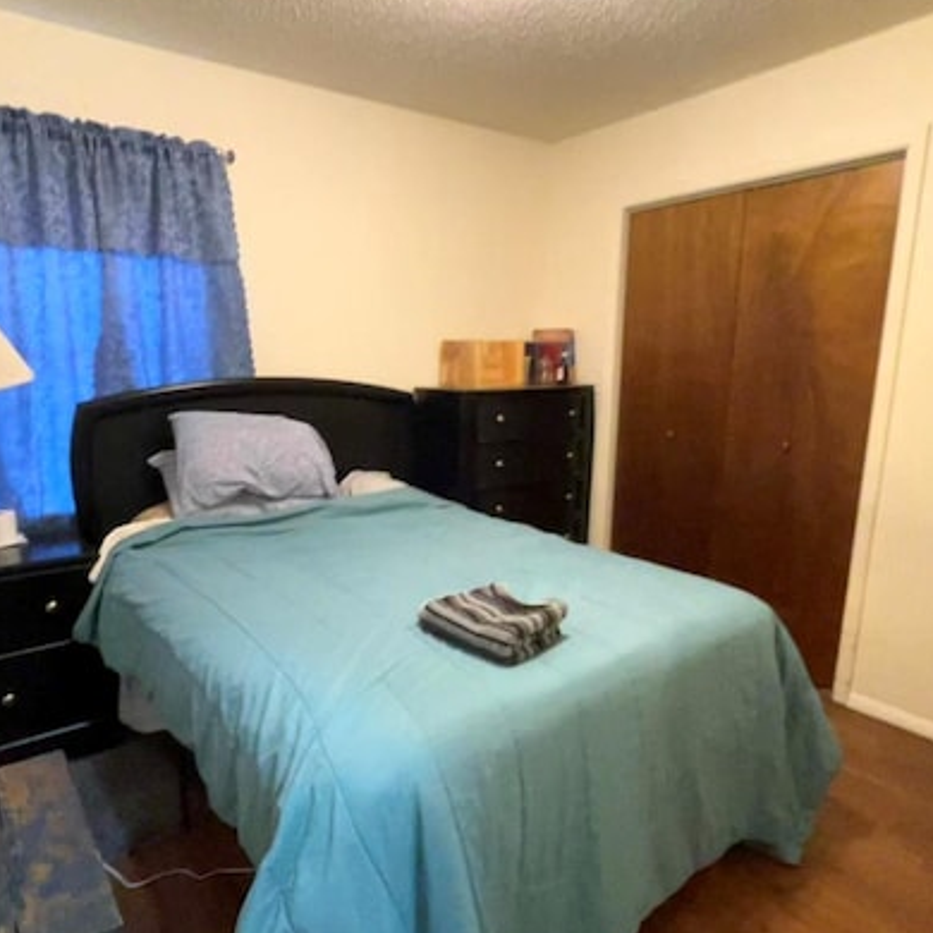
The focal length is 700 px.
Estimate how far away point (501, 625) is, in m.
1.42
